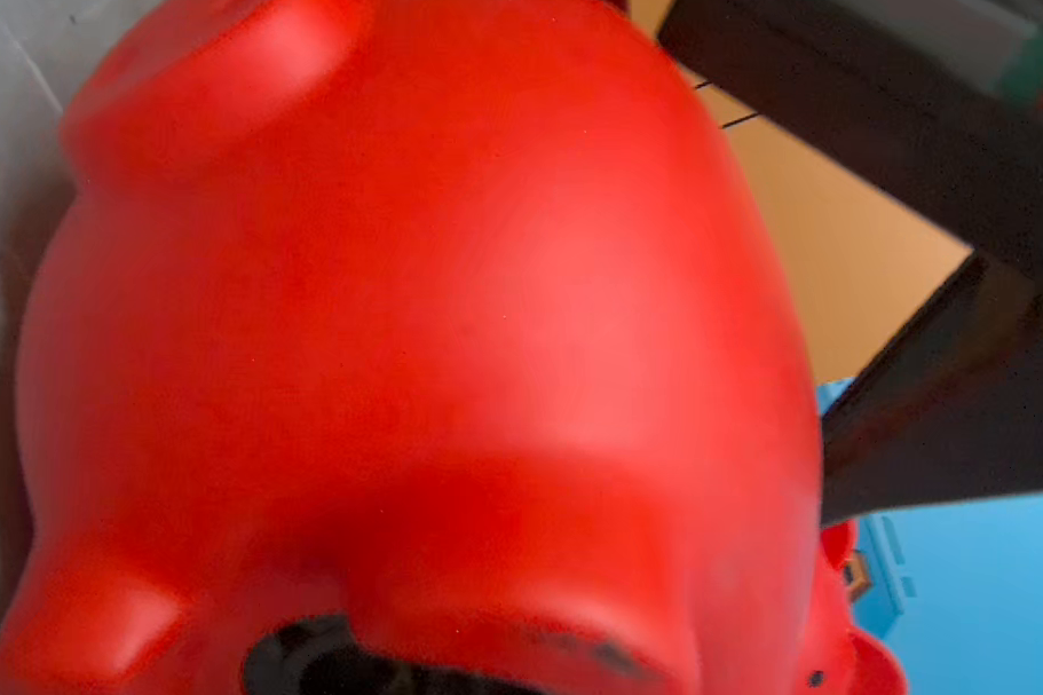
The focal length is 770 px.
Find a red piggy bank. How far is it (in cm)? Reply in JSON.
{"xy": [420, 388], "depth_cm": 7.1}
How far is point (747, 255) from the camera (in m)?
0.086
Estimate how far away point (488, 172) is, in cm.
7.5
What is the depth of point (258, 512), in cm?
7.4
